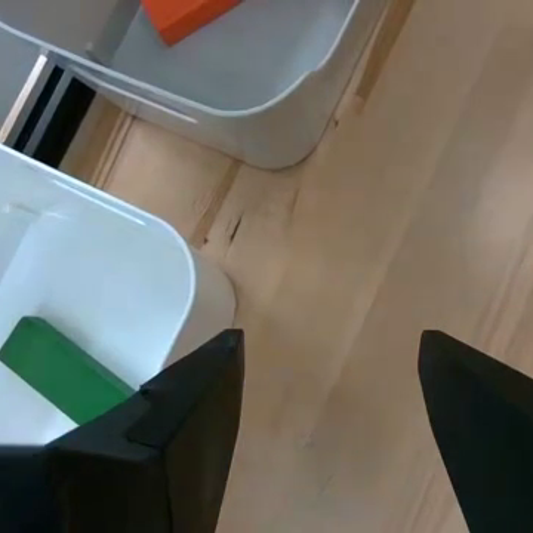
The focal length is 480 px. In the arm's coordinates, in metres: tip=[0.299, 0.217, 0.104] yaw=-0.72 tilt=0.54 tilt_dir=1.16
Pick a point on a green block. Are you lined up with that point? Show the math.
Green block: pixel (62, 376)
Where the gripper would land: (363, 352)
Gap right in the picture ≈ -0.140 m
Gap up in the picture ≈ -0.011 m
Picture right, in the arm's axes = (cos(yaw), sin(yaw)) = (cos(-0.72), sin(-0.72)) = (0.752, -0.659)
Picture up, in the arm's axes = (-sin(yaw), cos(yaw)) = (0.659, 0.752)
Move = gap right × picture right + gap up × picture up = -0.140 × (0.752, -0.659) + (-0.011) × (0.659, 0.752) = (-0.113, 0.084) m
Goal = tip + move = (0.299, 0.217) + (-0.113, 0.084) = (0.186, 0.301) m
Length of the move = √((-0.113)² + 0.084²) = 0.141 m
Lined up (within 0.02 m)? 0.141 ≥ 0.02, so no
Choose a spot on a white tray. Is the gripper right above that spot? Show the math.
White tray: pixel (86, 267)
Where the gripper would land: (363, 352)
Gap right in the picture ≈ -0.139 m
Gap up in the picture ≈ 0.043 m
Picture right, in the arm's axes = (cos(yaw), sin(yaw)) = (cos(-0.72), sin(-0.72)) = (0.752, -0.659)
Picture up, in the arm's axes = (-sin(yaw), cos(yaw)) = (0.659, 0.752)
Move = gap right × picture right + gap up × picture up = -0.139 × (0.752, -0.659) + 0.043 × (0.659, 0.752) = (-0.076, 0.124) m
Goal = tip + move = (0.299, 0.217) + (-0.076, 0.124) = (0.223, 0.341) m
Length of the move = √((-0.076)² + 0.124²) = 0.145 m
Lined up (within 0.02 m)? 0.145 ≥ 0.02, so no
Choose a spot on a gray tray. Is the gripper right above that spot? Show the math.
Gray tray: pixel (249, 89)
Where the gripper would land: (363, 352)
Gap right in the picture ≈ -0.054 m
Gap up in the picture ≈ 0.132 m
Picture right, in the arm's axes = (cos(yaw), sin(yaw)) = (cos(-0.72), sin(-0.72)) = (0.752, -0.659)
Picture up, in the arm's axes = (-sin(yaw), cos(yaw)) = (0.659, 0.752)
Move = gap right × picture right + gap up × picture up = -0.054 × (0.752, -0.659) + 0.132 × (0.659, 0.752) = (0.046, 0.135) m
Goal = tip + move = (0.299, 0.217) + (0.046, 0.135) = (0.345, 0.352) m
Length of the move = √(0.046² + 0.135²) = 0.143 m
Lined up (within 0.02 m)? 0.143 ≥ 0.02, so no
